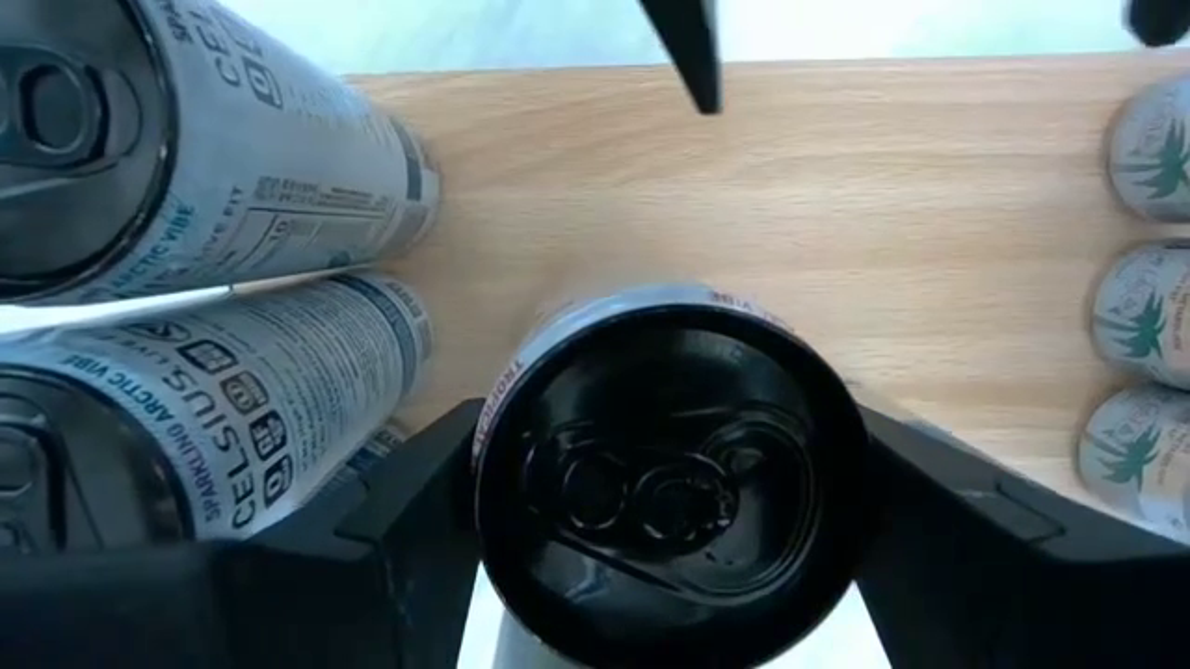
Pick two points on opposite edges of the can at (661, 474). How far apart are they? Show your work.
Physical size ≈ 5.6 cm
Edges: (476, 474), (863, 474)
Size in pixels = 863 - 476 = 387 px
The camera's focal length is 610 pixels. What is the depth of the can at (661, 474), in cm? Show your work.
Depth = focal length * physical size / size in pixels = 610 * 5.6 / 387 = 8.8 cm
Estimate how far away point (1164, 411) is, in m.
0.228
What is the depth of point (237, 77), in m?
0.090
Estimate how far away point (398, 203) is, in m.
0.172
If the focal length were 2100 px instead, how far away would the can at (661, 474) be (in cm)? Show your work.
Depth = focal length * physical size / size in pixels = 2100 * 5.6 / 387 = 30.4 cm
